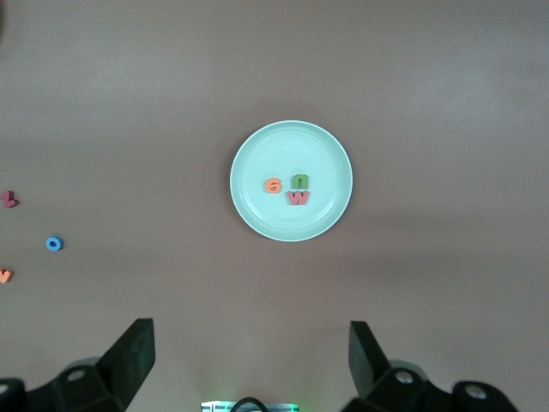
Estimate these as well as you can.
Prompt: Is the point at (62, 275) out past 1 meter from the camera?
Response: No.

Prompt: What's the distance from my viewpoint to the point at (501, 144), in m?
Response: 0.555 meters.

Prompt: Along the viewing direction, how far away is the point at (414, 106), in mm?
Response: 539 millimeters.

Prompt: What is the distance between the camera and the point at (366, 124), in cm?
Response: 54.4 centimeters.

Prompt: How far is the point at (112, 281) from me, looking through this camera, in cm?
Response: 60.1 centimeters.

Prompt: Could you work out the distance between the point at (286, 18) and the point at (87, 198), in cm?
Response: 44.0 centimeters.

